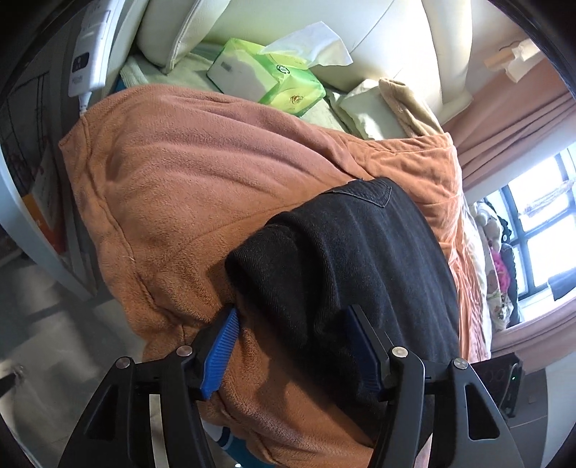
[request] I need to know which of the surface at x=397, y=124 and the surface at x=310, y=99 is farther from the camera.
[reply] The surface at x=397, y=124
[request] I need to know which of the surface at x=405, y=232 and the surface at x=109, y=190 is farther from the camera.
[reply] The surface at x=405, y=232
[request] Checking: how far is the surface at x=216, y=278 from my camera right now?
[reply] Approx. 10.8 centimetres
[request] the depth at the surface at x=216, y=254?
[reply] Approx. 11.2 centimetres
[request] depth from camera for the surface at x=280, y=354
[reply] Approx. 10.5 centimetres
